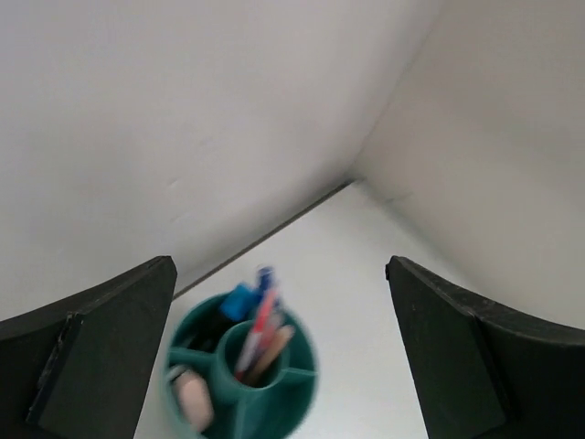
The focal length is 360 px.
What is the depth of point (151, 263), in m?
0.132
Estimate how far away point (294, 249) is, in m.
0.578
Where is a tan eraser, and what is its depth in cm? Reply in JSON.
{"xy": [192, 390], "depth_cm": 31.5}
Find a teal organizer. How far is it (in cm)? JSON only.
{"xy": [269, 411], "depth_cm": 35.2}
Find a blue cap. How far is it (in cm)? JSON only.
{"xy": [239, 304], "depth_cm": 35.7}
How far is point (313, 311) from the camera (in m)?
0.518
